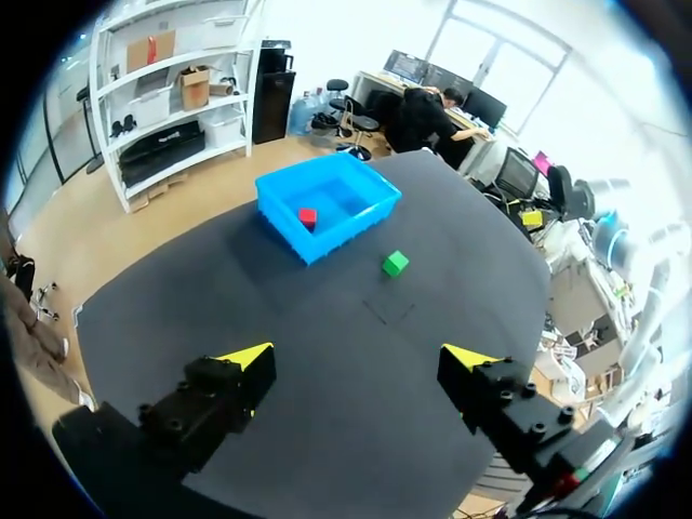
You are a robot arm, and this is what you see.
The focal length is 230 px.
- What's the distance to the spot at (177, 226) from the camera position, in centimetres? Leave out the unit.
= 107.9
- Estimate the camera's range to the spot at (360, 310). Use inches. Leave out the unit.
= 13.5
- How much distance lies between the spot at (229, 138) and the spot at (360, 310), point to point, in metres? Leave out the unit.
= 1.735
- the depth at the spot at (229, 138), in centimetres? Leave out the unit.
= 134.6
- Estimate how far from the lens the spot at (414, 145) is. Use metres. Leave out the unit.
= 1.729
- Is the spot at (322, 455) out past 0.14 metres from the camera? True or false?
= true
